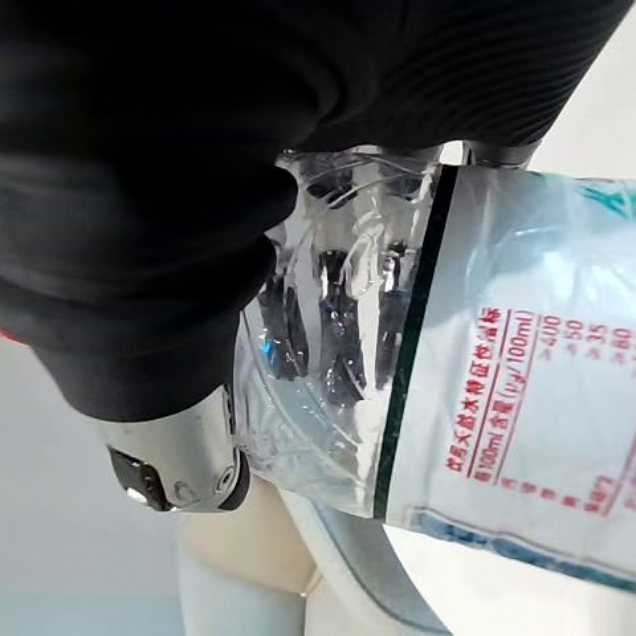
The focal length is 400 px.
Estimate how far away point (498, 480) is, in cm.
7.5
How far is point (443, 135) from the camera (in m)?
0.08
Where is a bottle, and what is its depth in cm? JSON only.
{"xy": [522, 365], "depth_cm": 7.0}
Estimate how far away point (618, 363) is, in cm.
6.6
